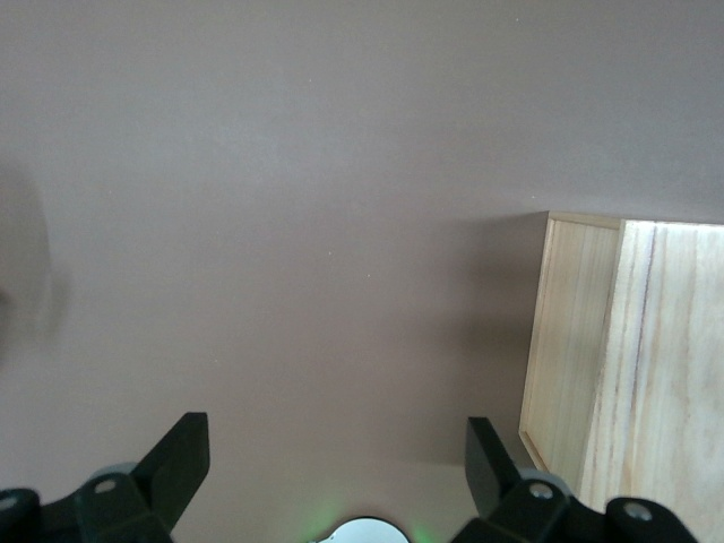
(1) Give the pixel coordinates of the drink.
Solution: No drink in view, so I can't say.
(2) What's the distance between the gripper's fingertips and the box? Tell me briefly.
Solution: The fingertips are 39.1 centimetres from the box.
